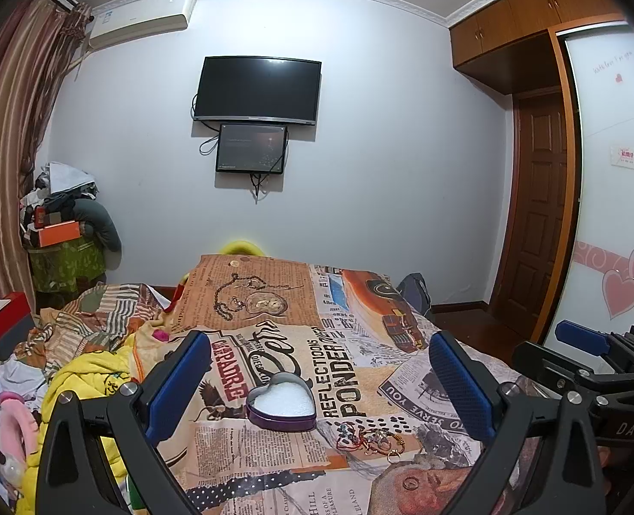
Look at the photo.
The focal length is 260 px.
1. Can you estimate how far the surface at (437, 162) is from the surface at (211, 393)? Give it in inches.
Approx. 75.1in.
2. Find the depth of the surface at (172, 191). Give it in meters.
Approx. 1.420m.
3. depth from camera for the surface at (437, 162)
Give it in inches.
Approx. 66.1in.
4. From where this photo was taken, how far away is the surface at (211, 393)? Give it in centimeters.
Approx. 35.9cm.
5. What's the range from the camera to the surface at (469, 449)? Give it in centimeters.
Approx. 25.9cm.
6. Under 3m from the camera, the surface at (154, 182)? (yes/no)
Yes.
